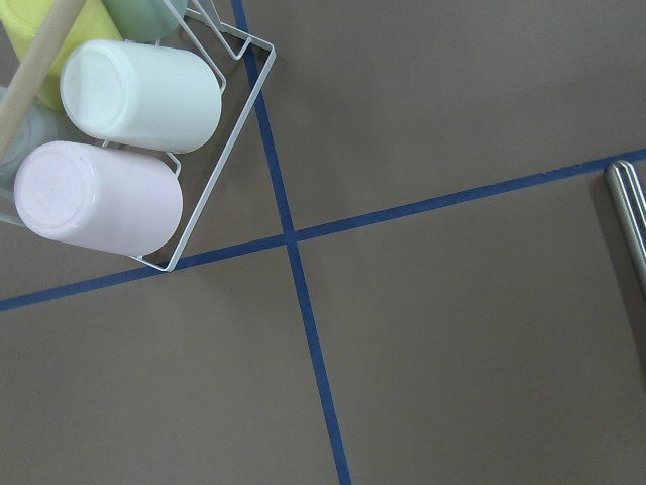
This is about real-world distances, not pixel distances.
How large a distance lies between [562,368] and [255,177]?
31.7 cm

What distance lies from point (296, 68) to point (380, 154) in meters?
0.113

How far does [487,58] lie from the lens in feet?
1.418

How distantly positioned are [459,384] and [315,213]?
195 millimetres

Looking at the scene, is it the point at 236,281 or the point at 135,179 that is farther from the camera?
the point at 236,281

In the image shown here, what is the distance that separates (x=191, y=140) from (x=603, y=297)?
1.198ft

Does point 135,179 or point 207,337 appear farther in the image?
point 207,337

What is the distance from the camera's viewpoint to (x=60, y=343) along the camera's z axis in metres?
0.420

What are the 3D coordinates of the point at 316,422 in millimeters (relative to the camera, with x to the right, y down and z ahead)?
(-6, 153, 406)

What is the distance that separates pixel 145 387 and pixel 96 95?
25.5 cm

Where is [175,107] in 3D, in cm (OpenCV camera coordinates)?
(-9.5, -8.8, 30.2)

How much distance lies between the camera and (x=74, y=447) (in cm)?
41.1

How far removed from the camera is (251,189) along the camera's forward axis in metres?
0.428

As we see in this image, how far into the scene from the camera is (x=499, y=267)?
1.356 ft

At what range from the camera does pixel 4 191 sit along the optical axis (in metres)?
0.286

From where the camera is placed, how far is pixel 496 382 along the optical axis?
404mm

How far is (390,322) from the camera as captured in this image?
16.23 inches

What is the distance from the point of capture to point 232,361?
414 mm

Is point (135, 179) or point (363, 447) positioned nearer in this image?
point (135, 179)

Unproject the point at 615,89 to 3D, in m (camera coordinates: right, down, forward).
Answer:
(0.265, -0.142, 0.425)

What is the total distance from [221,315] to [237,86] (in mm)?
212
